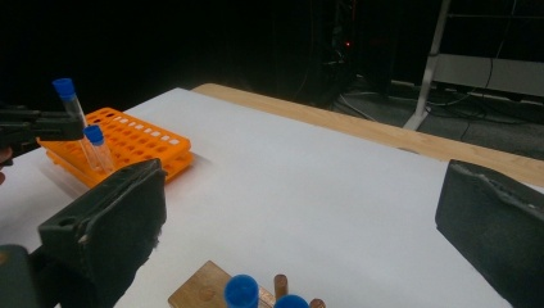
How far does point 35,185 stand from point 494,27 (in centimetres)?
200.8

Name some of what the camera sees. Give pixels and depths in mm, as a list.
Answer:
- brown wooden rack [207,290]: 173 mm

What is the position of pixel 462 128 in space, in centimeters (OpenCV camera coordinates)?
(108.1, -13.9, 156.8)

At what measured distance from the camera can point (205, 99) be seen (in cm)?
63.1

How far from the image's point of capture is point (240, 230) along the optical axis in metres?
0.319

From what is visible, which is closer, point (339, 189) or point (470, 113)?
point (339, 189)

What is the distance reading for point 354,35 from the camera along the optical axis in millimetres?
2017

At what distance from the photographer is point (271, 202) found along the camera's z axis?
0.352 metres

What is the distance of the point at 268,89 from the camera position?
1732 millimetres

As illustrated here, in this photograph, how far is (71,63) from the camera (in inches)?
40.04

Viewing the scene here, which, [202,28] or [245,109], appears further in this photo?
[202,28]

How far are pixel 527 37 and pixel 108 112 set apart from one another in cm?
194.8

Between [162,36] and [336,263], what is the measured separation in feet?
4.548

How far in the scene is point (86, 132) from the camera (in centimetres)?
29.2

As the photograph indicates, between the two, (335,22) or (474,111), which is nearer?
(474,111)

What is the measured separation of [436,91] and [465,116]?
359 millimetres

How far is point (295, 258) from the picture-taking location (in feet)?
0.930

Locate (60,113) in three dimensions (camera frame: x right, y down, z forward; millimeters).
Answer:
(-236, -45, 309)
